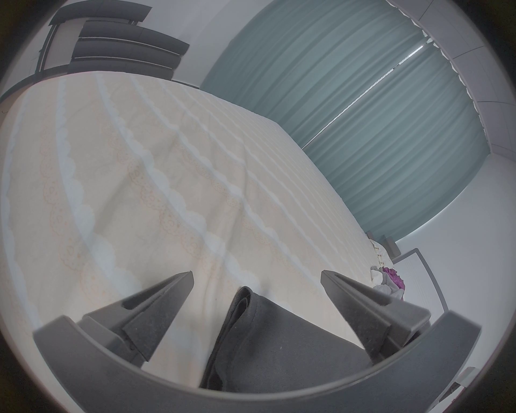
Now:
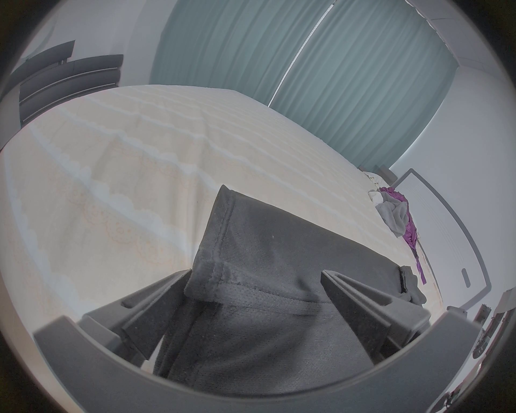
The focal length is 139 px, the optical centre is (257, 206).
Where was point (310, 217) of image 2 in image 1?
[316, 314]
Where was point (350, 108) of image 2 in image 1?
[377, 174]
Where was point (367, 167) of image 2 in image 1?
[374, 234]
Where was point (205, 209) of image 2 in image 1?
[222, 309]
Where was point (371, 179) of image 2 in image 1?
[375, 250]
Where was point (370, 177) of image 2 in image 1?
[375, 247]
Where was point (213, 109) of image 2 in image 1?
[255, 146]
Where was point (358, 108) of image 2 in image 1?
[384, 177]
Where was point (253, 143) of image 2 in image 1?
[285, 207]
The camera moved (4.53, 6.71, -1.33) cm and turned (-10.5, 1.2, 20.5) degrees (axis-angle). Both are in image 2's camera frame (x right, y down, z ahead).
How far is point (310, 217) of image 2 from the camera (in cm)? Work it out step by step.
Match in image 1: (316, 314)
Lens distortion: too large to triangulate
Depth by eye ≈ 19.4 cm
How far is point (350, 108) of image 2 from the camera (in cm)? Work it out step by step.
Match in image 1: (377, 174)
Lens distortion: too large to triangulate
Depth by eye ≈ 110.2 cm
